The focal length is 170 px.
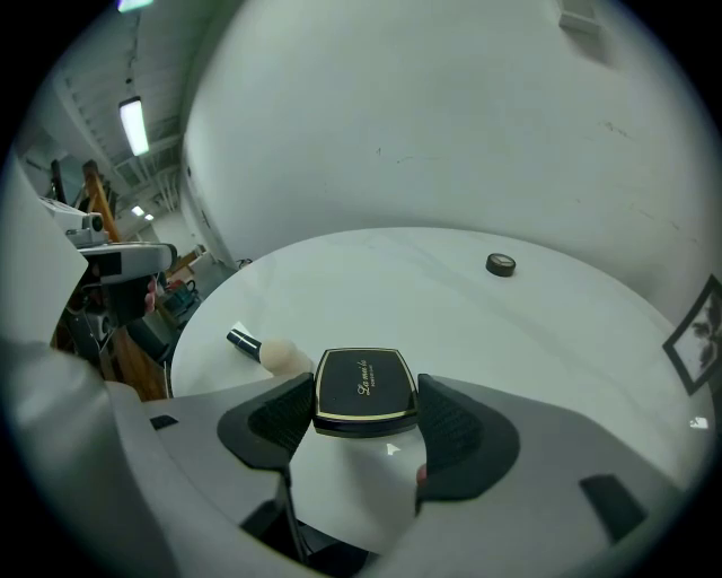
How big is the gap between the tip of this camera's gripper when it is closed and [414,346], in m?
0.098

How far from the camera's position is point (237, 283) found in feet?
1.236

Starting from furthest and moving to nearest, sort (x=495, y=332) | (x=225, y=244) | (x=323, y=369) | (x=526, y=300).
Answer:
(x=225, y=244), (x=526, y=300), (x=495, y=332), (x=323, y=369)

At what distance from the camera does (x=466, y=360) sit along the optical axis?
15.7 cm

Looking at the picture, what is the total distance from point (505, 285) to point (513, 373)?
15.6 cm

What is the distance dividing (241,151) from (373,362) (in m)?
1.339

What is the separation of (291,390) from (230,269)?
148.68 inches

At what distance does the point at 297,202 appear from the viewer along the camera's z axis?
72.9 centimetres

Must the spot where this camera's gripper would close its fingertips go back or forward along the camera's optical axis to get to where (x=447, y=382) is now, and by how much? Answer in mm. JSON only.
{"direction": "back", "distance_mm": 26}

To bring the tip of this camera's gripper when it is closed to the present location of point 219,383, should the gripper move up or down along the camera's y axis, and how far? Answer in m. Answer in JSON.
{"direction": "down", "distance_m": 0.067}

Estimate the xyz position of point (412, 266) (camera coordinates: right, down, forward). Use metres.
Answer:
(0.085, -0.046, 0.308)

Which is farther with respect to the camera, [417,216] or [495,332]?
[417,216]

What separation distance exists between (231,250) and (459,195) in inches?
103.03

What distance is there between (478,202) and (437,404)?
0.475 metres

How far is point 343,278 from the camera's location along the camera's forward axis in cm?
31.3

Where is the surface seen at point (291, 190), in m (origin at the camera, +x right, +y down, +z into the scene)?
(-0.351, -0.478, 0.700)

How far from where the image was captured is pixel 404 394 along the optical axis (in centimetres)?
9.3

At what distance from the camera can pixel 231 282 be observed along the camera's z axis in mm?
389

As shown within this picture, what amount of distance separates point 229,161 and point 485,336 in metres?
1.662

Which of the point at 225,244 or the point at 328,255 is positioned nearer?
the point at 328,255

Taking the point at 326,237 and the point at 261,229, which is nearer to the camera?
the point at 326,237

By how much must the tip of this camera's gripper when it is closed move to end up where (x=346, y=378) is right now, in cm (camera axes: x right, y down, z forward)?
(-0.5, 0.0, -0.8)

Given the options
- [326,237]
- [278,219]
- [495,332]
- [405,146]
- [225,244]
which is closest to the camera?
[495,332]

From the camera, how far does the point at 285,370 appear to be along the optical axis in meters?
0.141

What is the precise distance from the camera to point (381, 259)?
349mm

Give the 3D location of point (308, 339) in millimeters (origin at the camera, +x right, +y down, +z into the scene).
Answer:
(-75, 62, 213)

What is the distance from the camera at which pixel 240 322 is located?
0.258 m
